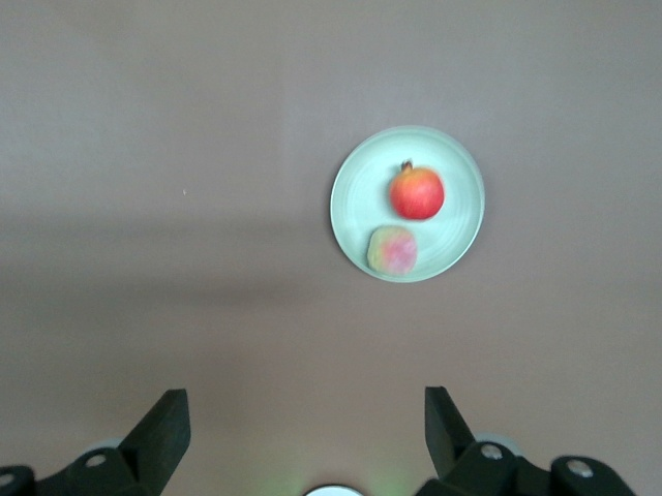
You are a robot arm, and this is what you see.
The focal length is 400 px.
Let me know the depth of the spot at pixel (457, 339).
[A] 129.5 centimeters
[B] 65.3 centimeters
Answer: B
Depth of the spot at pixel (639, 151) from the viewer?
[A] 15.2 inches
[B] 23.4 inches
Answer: B
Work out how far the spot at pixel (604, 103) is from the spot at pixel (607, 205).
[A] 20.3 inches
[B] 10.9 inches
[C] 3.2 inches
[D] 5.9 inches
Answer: D
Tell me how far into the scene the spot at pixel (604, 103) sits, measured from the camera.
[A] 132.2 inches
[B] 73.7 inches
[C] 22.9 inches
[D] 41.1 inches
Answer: C
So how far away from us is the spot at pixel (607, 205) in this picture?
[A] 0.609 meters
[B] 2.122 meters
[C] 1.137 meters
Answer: A
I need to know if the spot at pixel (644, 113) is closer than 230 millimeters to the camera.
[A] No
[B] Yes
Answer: A
